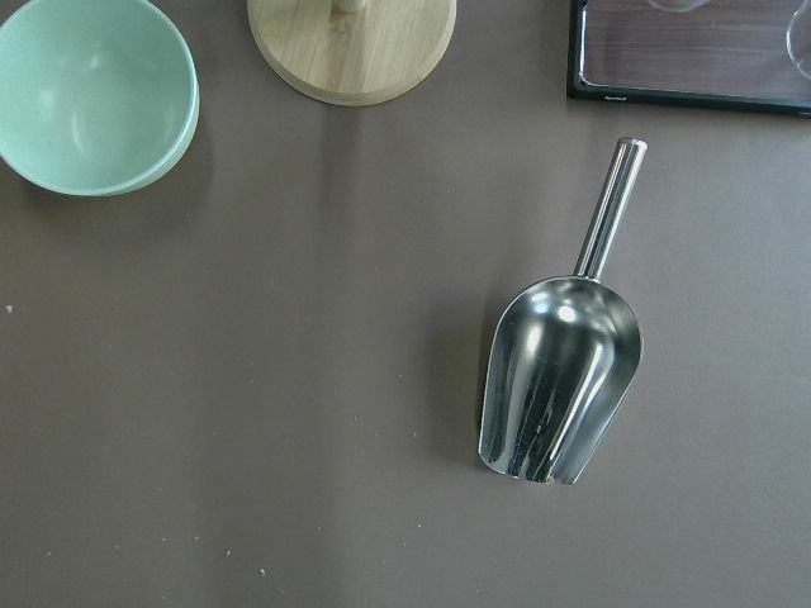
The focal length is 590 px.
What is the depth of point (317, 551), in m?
0.41
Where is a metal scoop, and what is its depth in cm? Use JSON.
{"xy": [567, 342], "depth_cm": 39.7}
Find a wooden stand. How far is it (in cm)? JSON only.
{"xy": [345, 51], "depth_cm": 41.6}
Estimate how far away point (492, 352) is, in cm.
38.5
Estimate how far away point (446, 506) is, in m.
0.41
